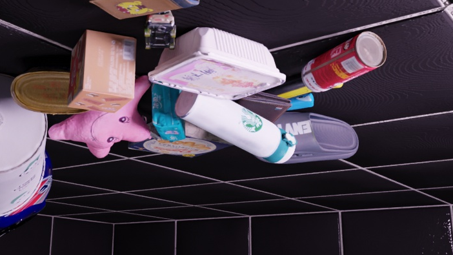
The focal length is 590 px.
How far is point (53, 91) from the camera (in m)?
0.94
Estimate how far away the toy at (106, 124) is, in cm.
104.6
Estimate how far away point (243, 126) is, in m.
0.97
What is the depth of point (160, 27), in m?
0.78
